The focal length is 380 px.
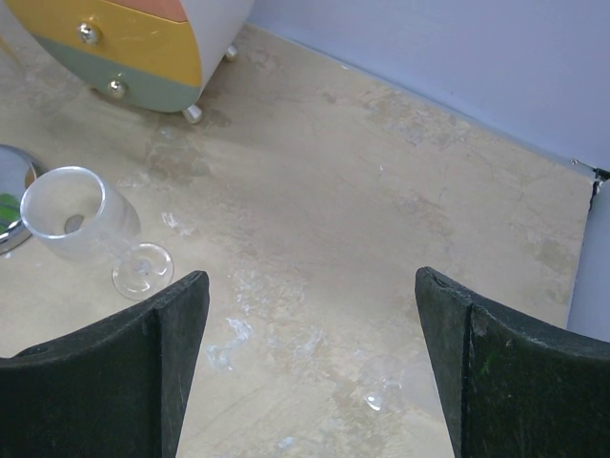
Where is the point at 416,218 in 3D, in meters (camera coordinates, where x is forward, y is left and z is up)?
(0.492, -0.138, 0.021)

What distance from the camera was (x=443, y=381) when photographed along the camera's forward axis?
11.8 centimetres

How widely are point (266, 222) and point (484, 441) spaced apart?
1.304 ft

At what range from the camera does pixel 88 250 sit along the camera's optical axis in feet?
0.914

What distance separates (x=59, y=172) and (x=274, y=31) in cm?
44.9

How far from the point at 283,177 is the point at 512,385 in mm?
440

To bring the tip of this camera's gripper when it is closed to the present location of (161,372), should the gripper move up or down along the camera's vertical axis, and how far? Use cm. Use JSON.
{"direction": "down", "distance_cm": 2.3}

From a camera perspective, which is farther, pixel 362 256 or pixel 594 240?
pixel 594 240

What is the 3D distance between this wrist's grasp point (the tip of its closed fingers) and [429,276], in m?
0.046

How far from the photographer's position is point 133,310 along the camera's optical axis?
0.338 feet

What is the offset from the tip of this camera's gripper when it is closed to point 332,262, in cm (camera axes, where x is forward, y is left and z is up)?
(30.8, -2.6, -1.9)

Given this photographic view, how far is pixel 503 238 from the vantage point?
0.493m

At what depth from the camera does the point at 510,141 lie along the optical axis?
0.556m

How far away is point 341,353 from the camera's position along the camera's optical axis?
16.46 inches

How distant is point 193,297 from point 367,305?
0.333m

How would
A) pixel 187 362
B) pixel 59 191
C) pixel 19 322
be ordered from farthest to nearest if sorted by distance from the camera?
1. pixel 19 322
2. pixel 59 191
3. pixel 187 362

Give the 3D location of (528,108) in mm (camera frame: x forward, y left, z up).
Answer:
(537, -315, 182)

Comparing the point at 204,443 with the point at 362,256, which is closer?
the point at 204,443

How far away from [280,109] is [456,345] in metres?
0.489

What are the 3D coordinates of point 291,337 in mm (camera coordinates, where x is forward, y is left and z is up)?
(420, 23, -116)

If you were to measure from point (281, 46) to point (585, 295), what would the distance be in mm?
557

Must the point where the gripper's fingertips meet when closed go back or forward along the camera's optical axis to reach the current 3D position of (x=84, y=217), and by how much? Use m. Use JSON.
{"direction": "forward", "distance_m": 0.156}

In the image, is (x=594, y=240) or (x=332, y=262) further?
(x=594, y=240)

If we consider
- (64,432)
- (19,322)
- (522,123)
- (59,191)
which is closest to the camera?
(64,432)

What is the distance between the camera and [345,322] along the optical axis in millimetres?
432

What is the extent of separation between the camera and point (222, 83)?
548 mm

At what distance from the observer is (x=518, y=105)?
539 mm
